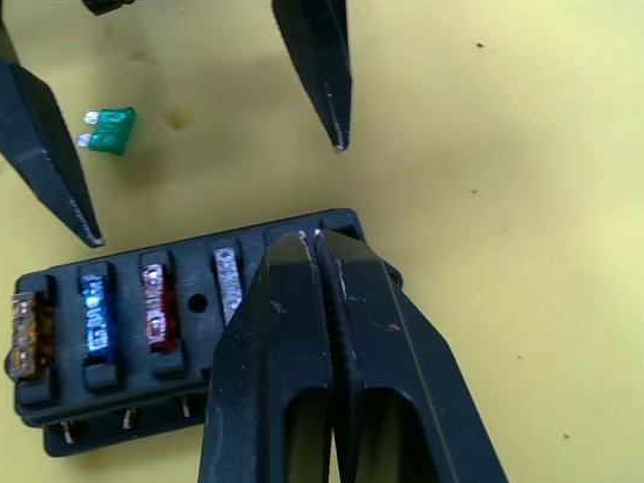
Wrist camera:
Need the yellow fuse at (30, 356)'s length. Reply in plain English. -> It's about 19 millimetres long.
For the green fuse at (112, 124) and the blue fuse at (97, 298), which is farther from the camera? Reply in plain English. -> The green fuse is the farther one.
